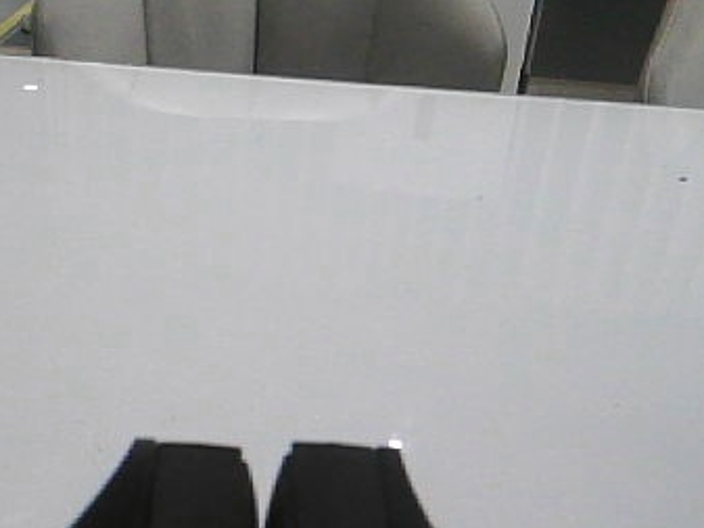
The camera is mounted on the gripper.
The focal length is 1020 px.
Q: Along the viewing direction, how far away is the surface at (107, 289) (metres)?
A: roughly 0.512 metres
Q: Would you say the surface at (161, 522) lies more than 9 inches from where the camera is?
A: no
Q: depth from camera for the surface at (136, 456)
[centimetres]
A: roughly 10.9 centimetres
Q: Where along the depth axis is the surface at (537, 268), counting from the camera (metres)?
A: roughly 0.586 metres
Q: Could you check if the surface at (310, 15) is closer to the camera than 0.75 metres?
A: no
